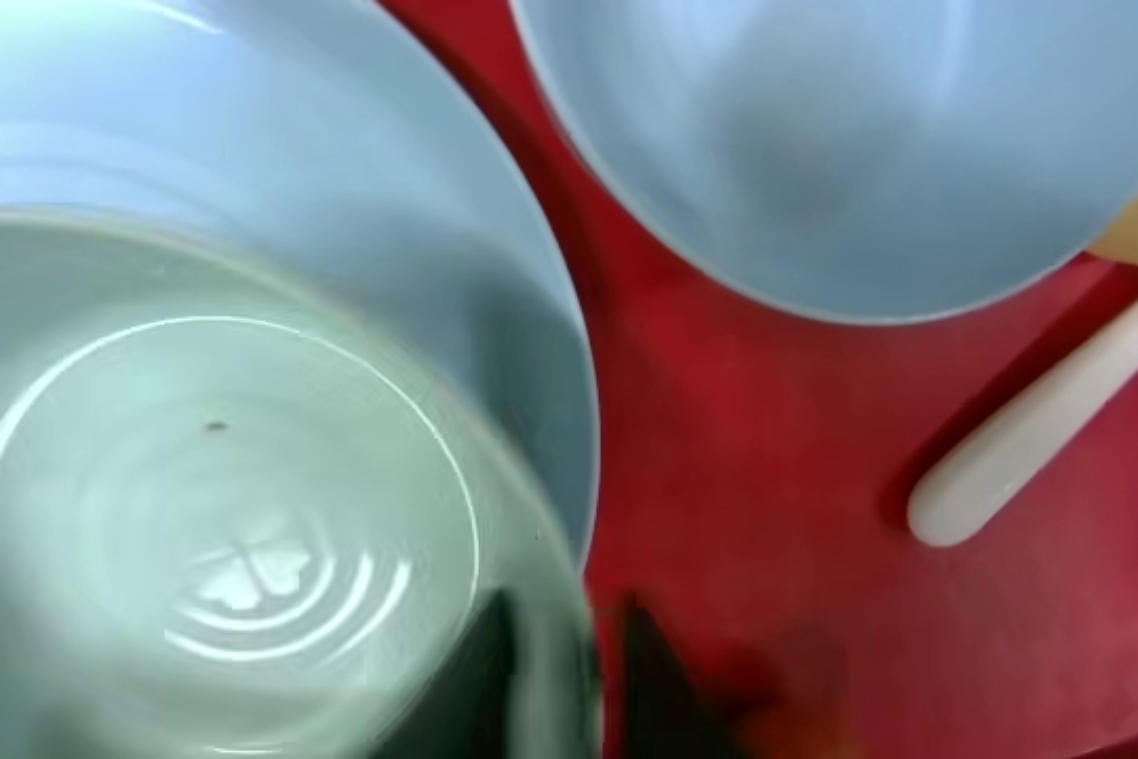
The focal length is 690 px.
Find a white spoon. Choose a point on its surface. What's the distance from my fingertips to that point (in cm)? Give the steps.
Where the fingertips would meet: pixel (563, 623), depth ≈ 9.5 cm
White spoon: pixel (983, 473), depth ≈ 16.3 cm
Forward = object depth - fingertip depth = 16.3 - 9.5 = 6.8 cm
Right of the fingertips ≈ 10.0 cm
Down from the fingertips ≈ -1.1 cm
Straight-line distance = sqrt(forward^2 + right^2 + down^2) = sqrt(6.8^2 + 10.0^2 + (-1.1)^2) = 12.1 cm
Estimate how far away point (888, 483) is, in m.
0.167
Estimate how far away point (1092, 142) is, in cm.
11.9
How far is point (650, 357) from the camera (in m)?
0.146
